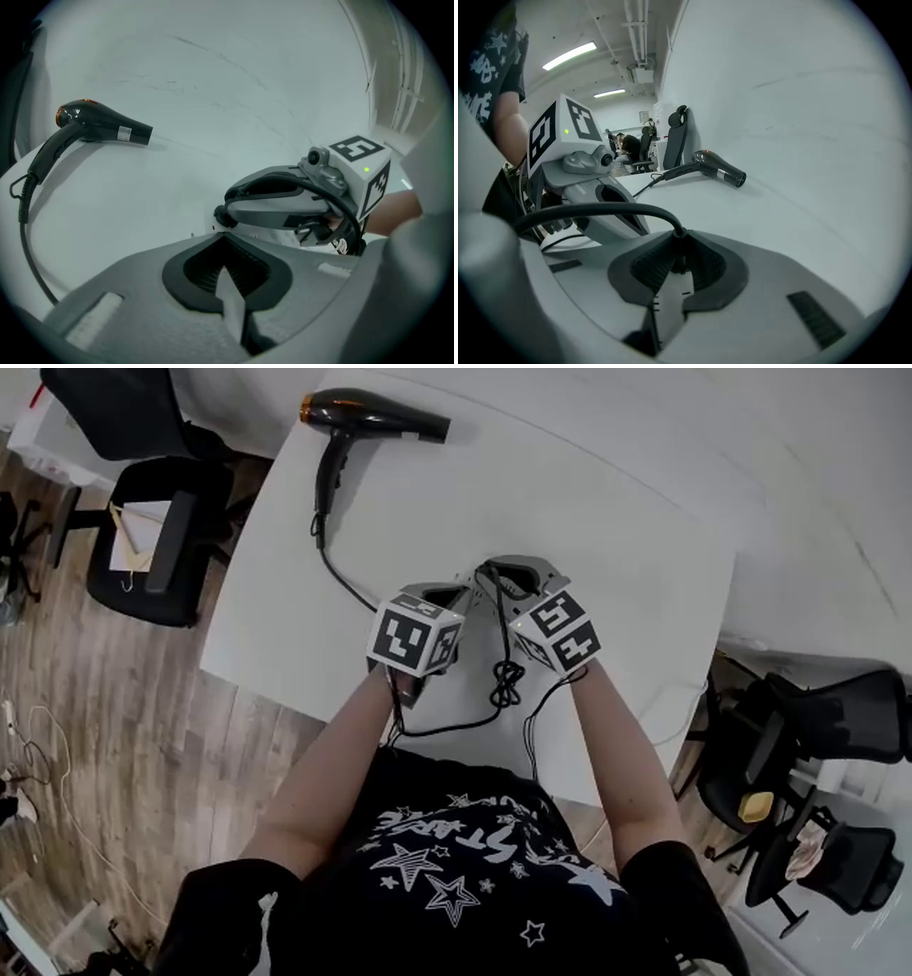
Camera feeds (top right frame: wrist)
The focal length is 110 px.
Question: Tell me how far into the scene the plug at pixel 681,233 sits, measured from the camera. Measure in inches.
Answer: It's roughly 3.9 inches from the lens.

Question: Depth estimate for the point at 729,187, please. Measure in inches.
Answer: The point at 729,187 sits about 11.8 inches away.

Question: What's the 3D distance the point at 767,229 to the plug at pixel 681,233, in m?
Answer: Straight line: 0.165 metres.

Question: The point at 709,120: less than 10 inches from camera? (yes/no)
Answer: No.

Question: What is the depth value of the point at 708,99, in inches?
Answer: I'd say 19.8 inches.

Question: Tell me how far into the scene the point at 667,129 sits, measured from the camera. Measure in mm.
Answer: Depth: 1243 millimetres.

